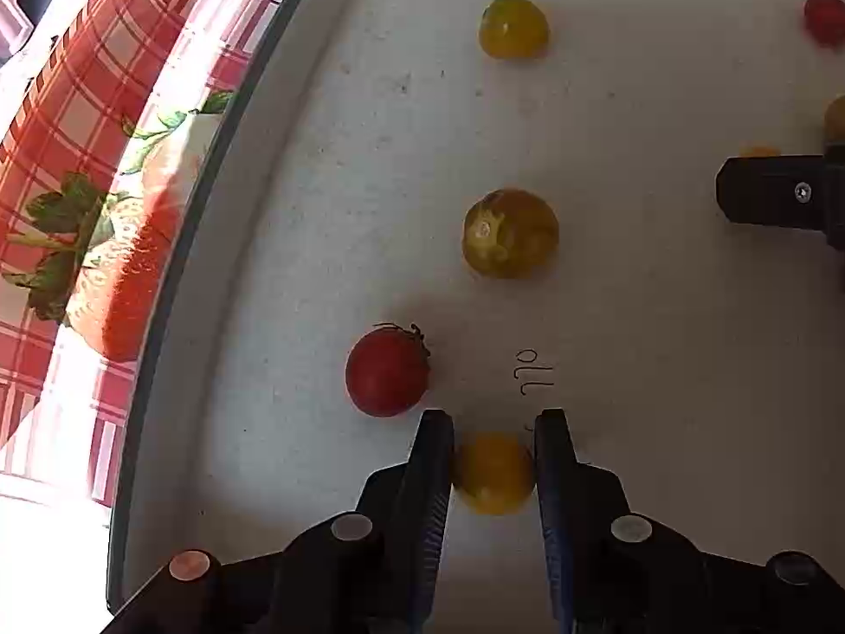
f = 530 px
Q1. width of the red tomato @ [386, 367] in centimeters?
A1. 2.0 cm

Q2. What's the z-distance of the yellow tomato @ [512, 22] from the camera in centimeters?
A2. 14.6 cm

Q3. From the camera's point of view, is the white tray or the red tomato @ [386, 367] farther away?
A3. The white tray

